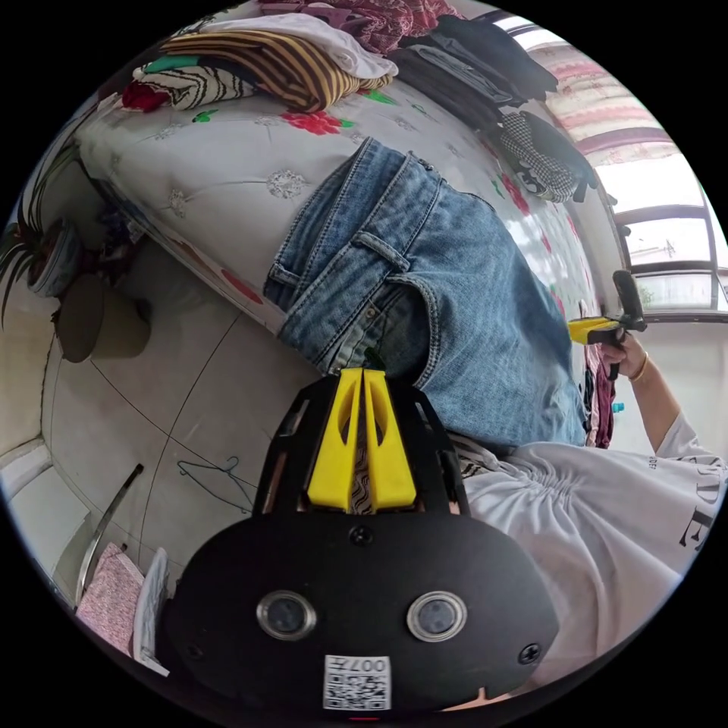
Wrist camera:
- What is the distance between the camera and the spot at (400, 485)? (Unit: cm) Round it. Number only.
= 6
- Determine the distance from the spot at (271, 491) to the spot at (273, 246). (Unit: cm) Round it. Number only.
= 17
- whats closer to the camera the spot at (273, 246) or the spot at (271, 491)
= spot at (271, 491)
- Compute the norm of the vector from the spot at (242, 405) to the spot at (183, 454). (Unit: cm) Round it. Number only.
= 38
